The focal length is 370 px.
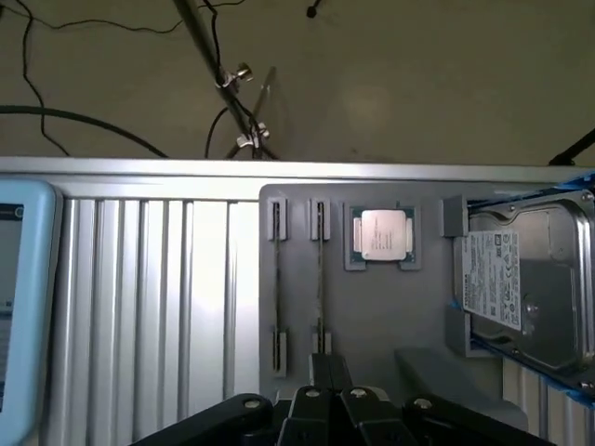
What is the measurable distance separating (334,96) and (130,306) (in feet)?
3.484

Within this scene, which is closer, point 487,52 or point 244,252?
point 244,252

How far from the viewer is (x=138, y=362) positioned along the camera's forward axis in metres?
0.322

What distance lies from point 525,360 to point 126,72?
1.374 meters

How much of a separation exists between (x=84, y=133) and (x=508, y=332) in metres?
1.350

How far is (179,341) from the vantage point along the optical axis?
0.325 meters

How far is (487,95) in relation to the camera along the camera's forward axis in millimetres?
1225

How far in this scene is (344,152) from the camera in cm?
120.5

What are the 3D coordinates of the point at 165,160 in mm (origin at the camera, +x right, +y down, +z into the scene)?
(-119, -61, 330)

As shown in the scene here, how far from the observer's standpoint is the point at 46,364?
1.051ft

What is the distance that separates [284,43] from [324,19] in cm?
16.3

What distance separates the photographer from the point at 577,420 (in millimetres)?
320

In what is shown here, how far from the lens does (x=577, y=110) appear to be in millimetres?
1222

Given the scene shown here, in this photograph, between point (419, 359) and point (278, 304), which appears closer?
point (419, 359)

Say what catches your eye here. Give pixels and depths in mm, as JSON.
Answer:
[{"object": "CPU chip", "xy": [382, 235], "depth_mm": 305}, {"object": "hard drive", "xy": [526, 280], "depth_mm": 214}, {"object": "ribbed aluminium table", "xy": [158, 296], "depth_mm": 326}, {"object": "ram", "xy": [320, 280], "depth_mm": 312}, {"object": "grey holder tray", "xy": [372, 316], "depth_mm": 315}]

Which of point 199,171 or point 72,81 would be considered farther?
point 72,81

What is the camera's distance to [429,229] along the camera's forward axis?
1.048 feet

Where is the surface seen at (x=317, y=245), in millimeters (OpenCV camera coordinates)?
(18, 16, 317)
